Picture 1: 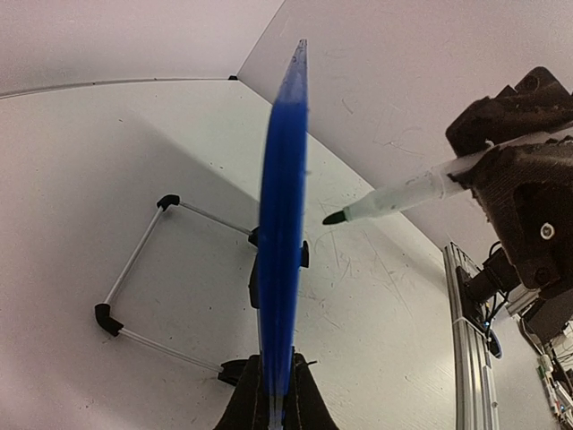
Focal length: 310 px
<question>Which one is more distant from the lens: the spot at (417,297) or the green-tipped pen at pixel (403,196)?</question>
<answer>spot at (417,297)</answer>
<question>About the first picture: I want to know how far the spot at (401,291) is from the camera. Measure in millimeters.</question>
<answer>448</answer>
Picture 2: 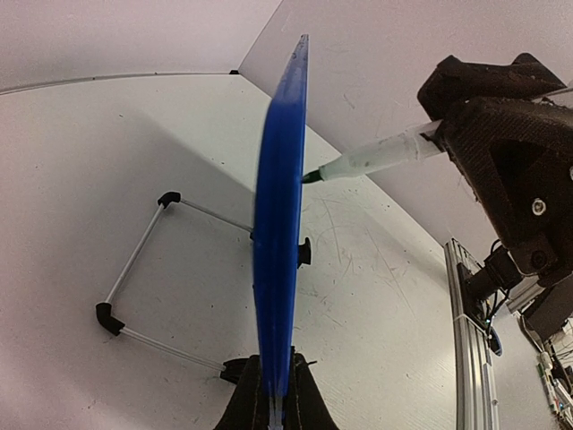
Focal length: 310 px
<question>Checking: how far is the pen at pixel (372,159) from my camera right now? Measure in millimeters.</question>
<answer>85</answer>
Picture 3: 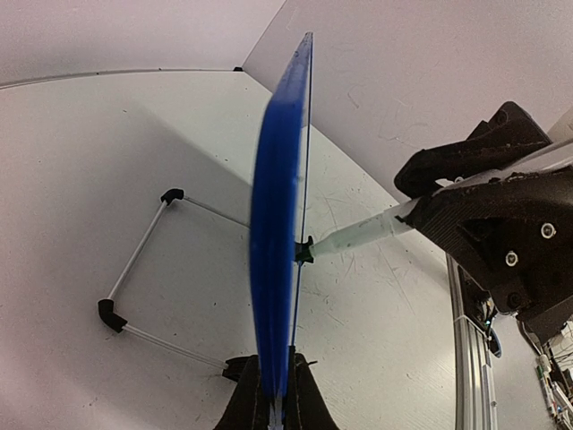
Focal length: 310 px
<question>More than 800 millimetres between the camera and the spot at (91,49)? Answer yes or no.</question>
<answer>no</answer>
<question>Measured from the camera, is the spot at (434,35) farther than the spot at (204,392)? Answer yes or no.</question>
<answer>yes</answer>
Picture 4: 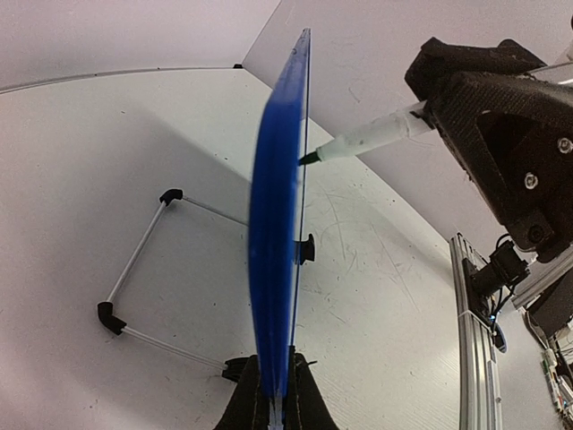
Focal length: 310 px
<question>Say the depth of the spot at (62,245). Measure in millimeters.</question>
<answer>203</answer>
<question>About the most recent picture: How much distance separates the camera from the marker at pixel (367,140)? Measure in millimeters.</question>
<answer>89</answer>
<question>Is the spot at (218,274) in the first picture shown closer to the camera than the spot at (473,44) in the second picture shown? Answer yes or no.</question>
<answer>yes</answer>
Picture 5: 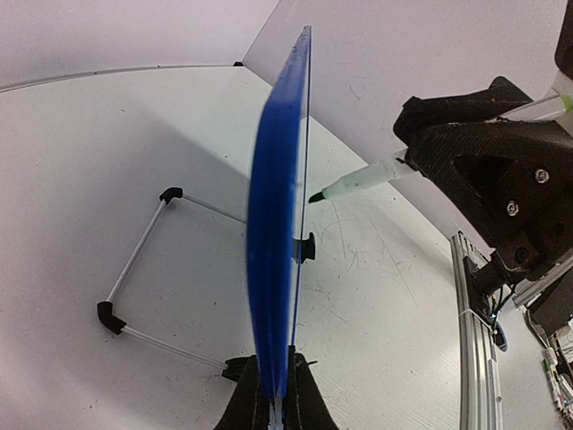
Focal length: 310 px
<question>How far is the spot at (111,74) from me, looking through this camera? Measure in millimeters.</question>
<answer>406</answer>
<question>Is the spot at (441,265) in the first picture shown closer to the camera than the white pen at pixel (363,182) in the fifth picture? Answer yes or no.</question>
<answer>no</answer>
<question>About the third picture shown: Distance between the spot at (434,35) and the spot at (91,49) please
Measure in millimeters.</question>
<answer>704</answer>
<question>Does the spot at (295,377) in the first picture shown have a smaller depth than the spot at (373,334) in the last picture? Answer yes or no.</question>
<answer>yes</answer>
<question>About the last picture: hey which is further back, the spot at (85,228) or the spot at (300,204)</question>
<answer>spot at (300,204)</answer>
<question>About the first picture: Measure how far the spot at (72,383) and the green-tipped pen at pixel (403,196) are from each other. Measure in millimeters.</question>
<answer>212</answer>
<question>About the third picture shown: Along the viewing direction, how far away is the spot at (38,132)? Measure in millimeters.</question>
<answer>254</answer>
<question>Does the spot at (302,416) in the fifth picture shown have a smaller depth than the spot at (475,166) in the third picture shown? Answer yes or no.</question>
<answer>yes</answer>
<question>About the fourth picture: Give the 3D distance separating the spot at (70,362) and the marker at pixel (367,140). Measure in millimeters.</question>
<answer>214</answer>
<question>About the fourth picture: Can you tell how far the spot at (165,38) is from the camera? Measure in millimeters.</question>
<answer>484</answer>
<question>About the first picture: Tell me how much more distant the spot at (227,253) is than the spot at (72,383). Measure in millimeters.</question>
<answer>170</answer>
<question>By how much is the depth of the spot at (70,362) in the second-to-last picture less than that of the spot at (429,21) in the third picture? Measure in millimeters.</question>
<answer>411</answer>
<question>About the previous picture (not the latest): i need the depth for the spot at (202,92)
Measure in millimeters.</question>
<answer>534</answer>
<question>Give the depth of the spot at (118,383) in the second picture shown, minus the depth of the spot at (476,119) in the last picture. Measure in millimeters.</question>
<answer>56</answer>
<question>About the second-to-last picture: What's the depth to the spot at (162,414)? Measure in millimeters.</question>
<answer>162</answer>
